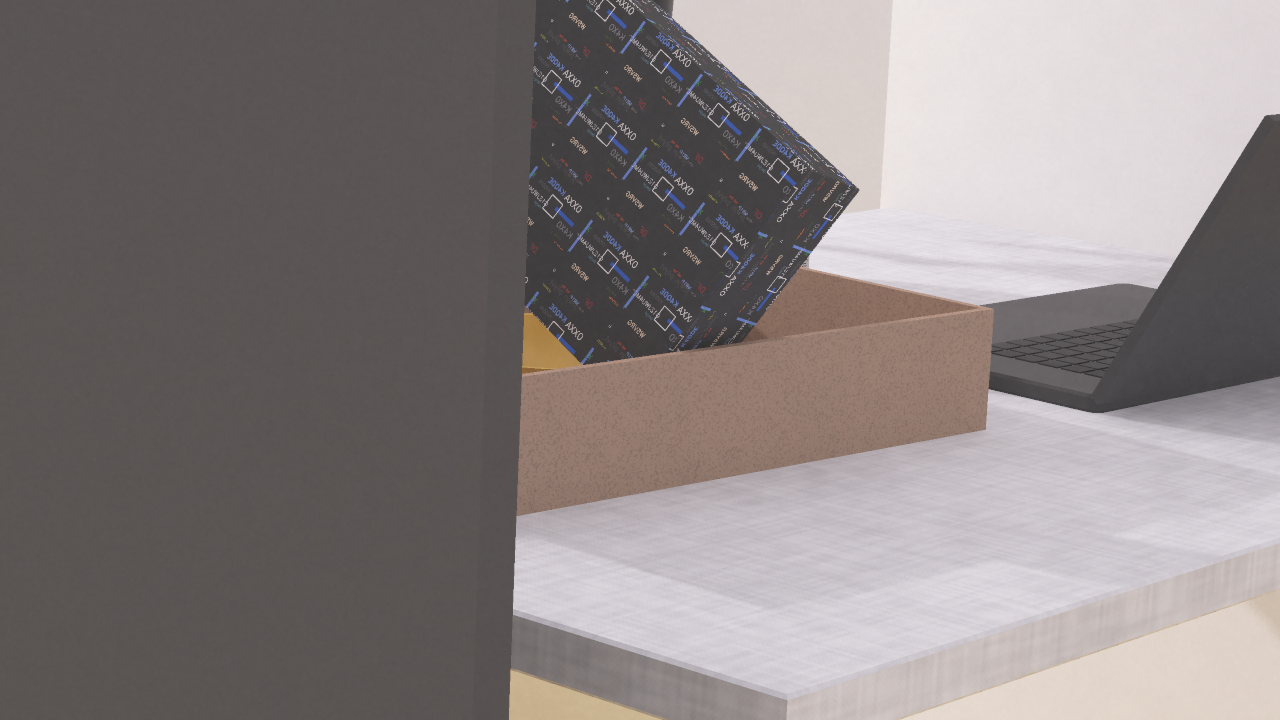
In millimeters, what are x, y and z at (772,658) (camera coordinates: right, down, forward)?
(60, 135, 1373)

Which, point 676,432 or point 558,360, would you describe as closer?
point 676,432

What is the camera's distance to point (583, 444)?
162.3 centimetres

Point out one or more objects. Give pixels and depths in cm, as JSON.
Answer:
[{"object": "laptop", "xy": [1181, 325], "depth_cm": 190.2}]

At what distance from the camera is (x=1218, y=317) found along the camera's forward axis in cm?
192.9

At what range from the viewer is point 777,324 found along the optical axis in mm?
1966

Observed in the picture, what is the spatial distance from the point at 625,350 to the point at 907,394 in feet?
0.663

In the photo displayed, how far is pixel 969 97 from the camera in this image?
2.649m

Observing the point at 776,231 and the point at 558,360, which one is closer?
the point at 776,231

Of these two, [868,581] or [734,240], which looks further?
[734,240]

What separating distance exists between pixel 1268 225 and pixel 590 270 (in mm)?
454

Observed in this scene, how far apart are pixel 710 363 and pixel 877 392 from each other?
142 mm

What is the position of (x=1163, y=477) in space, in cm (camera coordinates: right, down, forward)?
(30.2, 6.8, 175.1)

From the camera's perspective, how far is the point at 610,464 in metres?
1.639

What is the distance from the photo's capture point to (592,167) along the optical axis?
1714mm

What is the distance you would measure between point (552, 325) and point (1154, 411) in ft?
1.426

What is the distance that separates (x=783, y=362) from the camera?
1.718 meters

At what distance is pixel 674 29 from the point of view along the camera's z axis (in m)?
1.742
